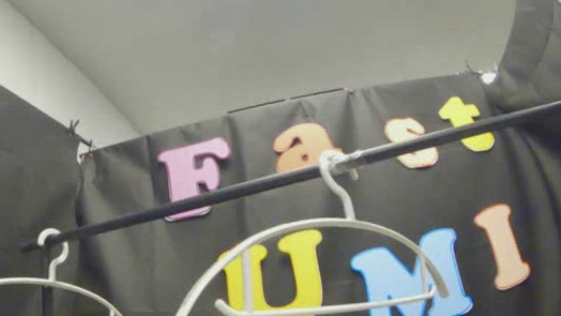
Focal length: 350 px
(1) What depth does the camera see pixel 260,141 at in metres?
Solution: 1.26
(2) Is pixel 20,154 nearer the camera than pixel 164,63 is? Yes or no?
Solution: yes
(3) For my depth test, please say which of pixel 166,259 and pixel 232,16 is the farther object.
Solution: pixel 232,16
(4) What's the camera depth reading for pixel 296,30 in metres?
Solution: 2.43
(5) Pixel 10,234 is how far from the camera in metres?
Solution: 0.74
